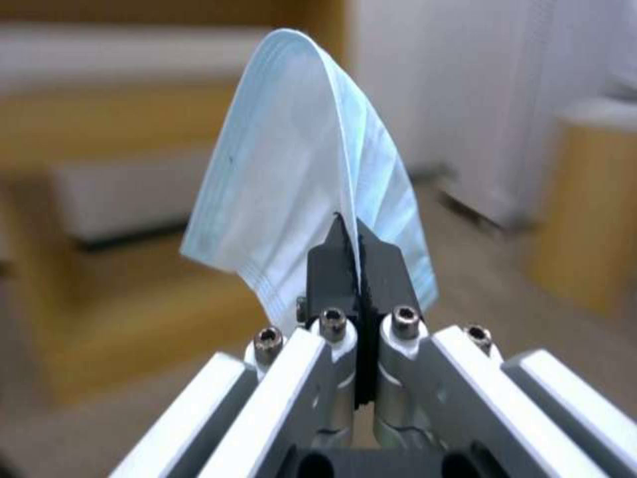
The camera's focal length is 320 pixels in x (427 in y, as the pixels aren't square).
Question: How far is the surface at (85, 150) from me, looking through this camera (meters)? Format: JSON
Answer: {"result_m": 0.571}

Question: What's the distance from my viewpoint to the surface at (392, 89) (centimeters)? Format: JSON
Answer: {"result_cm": 157.9}

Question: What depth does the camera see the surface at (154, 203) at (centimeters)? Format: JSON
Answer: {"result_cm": 125.1}

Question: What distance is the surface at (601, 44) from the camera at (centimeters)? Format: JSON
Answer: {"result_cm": 106.5}

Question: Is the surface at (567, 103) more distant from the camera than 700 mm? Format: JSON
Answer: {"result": true}

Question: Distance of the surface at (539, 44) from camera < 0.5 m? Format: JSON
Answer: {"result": false}

